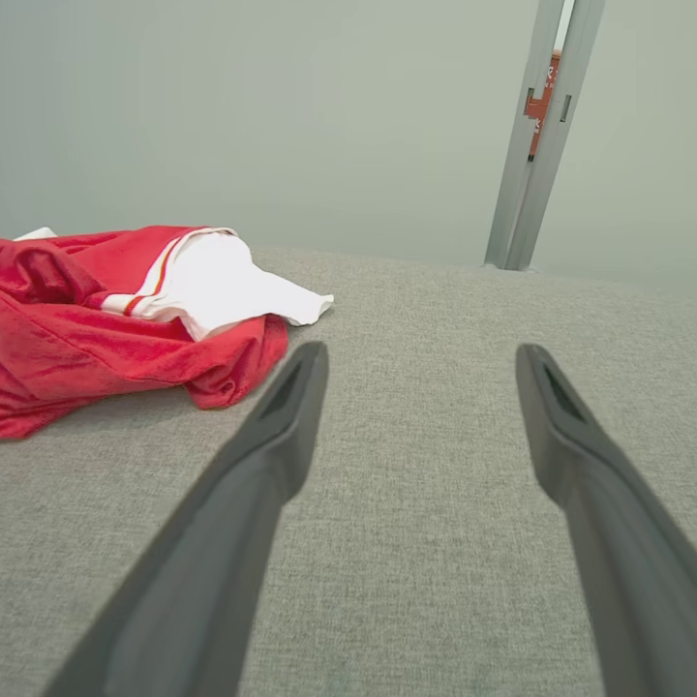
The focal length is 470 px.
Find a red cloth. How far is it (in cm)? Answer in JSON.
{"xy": [5, 351], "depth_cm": 20.3}
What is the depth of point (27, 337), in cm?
20.4
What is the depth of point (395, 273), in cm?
41.2
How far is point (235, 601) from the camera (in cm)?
6.2
